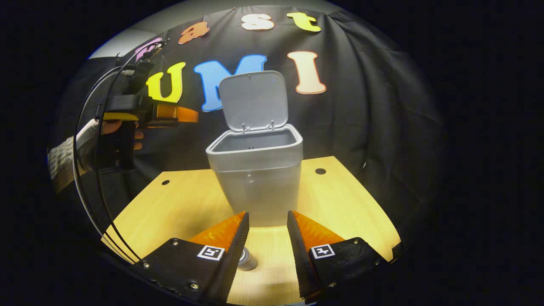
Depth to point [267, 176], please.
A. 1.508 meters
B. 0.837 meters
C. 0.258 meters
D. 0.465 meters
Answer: C
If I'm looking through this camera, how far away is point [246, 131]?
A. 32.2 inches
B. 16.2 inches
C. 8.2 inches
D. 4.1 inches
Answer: B
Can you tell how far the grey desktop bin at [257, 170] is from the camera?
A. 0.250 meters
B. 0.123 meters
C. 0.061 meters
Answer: A
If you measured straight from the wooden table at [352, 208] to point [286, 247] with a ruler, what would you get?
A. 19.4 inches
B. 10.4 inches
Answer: B
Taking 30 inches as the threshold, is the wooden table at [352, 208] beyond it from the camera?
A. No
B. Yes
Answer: A
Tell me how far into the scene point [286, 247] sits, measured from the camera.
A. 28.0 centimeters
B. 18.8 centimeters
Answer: A
